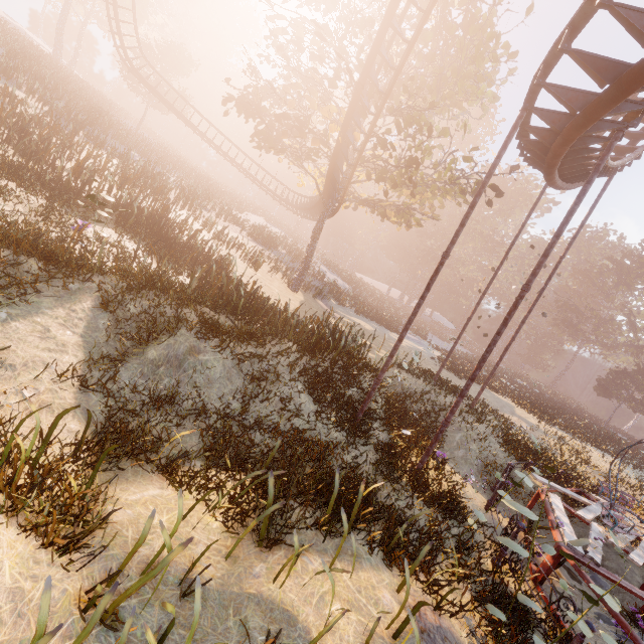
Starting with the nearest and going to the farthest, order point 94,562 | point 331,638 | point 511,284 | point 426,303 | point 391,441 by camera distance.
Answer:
point 94,562 → point 331,638 → point 391,441 → point 511,284 → point 426,303

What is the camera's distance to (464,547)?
21.7ft

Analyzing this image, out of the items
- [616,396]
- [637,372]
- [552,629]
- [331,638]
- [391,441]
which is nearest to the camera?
[331,638]

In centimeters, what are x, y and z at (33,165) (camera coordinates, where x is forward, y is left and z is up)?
(1215, 1088, 590)

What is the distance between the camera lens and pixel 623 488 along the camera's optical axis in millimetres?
16453

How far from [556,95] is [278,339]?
8710 mm

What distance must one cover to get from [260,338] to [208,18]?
73.7 m

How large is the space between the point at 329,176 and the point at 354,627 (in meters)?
19.2

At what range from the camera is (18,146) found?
1218 centimetres

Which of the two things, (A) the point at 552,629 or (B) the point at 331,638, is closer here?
(B) the point at 331,638

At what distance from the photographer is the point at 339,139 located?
50.6 feet

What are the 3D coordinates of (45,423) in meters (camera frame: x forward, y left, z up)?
(5.27, 4.52, -1.65)

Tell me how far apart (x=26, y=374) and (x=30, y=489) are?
2797 millimetres

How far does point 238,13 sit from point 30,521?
10659 centimetres

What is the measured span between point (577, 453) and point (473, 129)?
2308 inches

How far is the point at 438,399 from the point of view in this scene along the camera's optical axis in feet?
47.9

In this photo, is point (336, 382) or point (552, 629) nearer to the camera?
point (552, 629)

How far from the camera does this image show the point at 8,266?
6.49m

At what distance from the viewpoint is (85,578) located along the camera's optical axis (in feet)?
10.6

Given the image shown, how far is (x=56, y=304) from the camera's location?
23.1ft

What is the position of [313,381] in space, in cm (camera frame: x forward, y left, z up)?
(948, 25, -176)

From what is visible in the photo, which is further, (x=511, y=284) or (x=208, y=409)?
(x=511, y=284)

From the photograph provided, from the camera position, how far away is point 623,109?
615 cm
